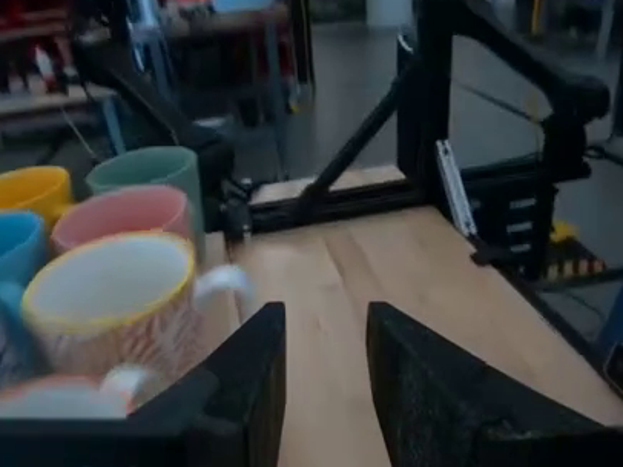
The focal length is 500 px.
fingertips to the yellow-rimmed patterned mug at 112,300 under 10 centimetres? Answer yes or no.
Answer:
No
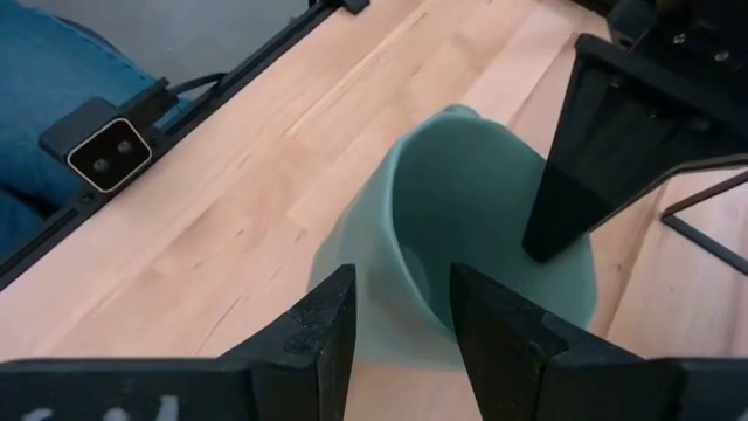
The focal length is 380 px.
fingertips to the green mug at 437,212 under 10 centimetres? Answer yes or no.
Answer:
Yes
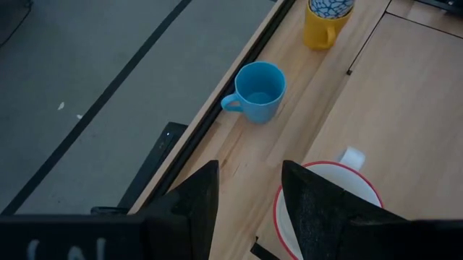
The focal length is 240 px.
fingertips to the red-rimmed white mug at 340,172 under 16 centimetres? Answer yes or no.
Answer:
Yes
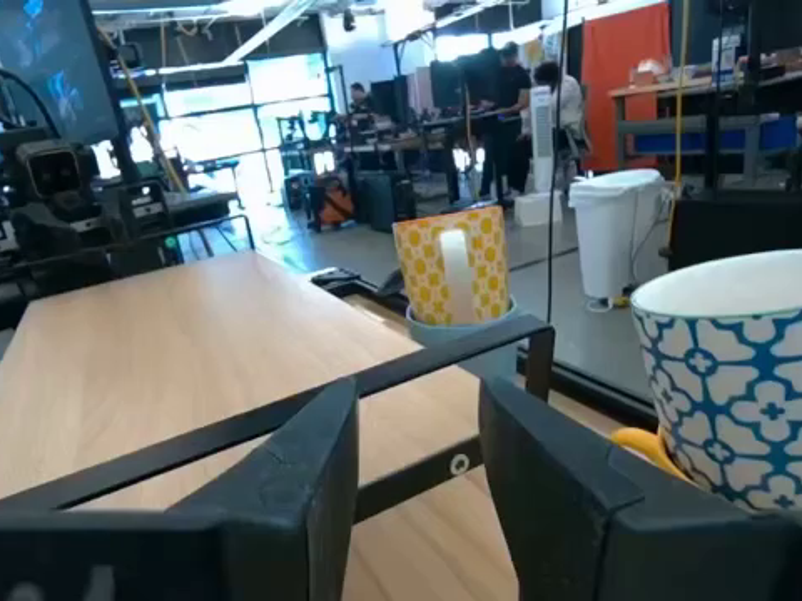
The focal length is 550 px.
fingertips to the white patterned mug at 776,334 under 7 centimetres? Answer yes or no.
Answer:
No
